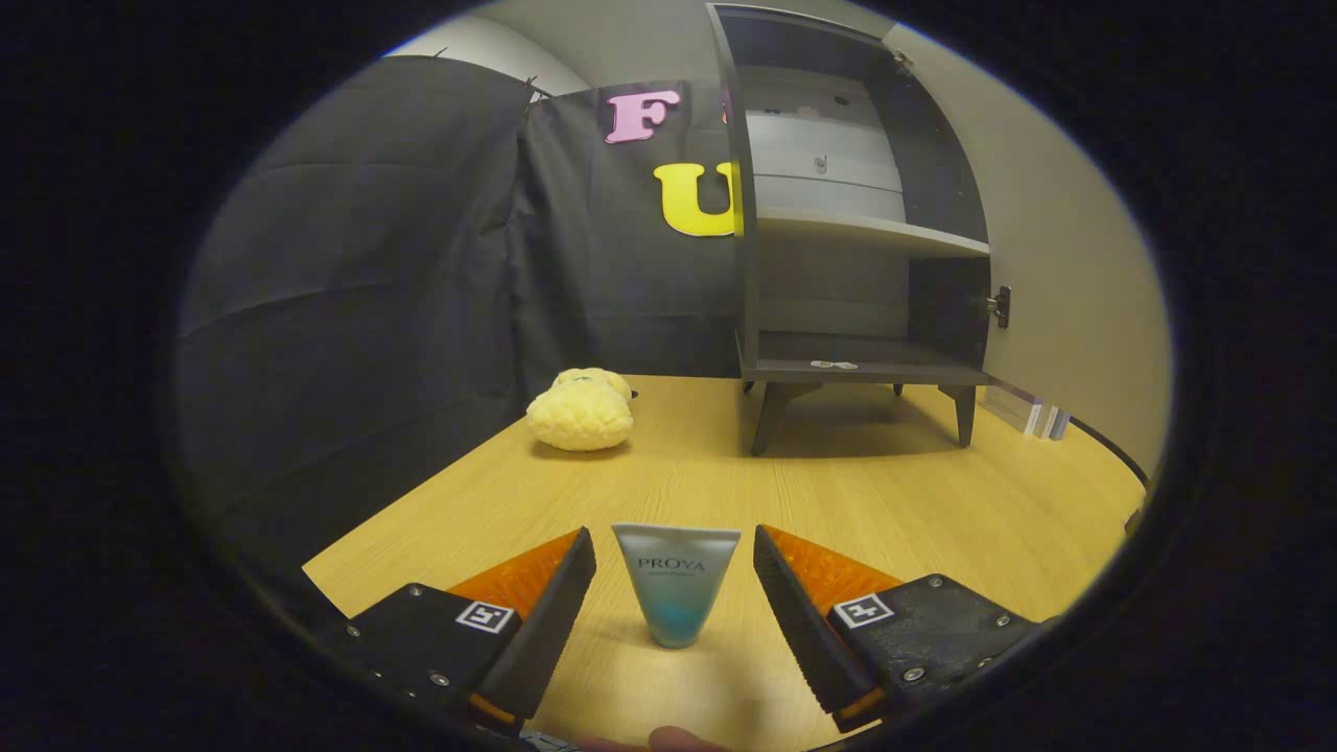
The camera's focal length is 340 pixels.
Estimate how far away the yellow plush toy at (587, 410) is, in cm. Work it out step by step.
Real size ≈ 13.2 cm
Edges: (525, 413), (630, 408)
Apparent size = √((630 − 525)² + (413 − 408)²) = 105 px
Depth = focal length × real size / apparent size = 340 × 13.2 / 105 = 42.7 cm
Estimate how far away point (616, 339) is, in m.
0.88
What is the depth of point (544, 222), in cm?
81.9
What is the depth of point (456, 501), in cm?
30.9
